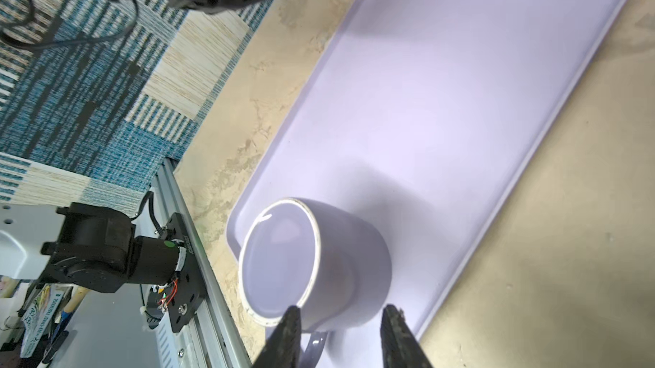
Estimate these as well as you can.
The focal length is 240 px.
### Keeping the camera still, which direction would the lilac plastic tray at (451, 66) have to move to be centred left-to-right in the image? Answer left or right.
Left

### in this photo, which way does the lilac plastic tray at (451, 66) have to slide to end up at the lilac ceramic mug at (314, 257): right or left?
Left

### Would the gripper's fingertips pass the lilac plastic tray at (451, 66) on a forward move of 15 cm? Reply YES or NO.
NO

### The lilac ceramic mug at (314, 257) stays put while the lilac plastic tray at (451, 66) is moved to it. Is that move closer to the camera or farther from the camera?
Closer

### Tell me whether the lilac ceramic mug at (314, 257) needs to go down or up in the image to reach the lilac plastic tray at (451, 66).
Up

